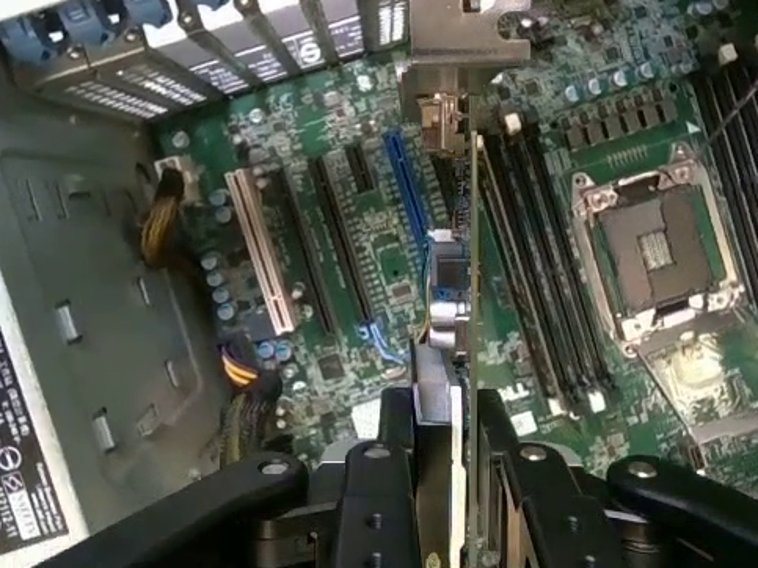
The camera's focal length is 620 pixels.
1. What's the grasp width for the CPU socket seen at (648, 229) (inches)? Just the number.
3.0
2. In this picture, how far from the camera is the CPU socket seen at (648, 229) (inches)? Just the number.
12.7
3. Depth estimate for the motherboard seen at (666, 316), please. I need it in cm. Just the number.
32.1
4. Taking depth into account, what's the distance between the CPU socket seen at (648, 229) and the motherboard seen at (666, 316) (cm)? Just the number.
4.6
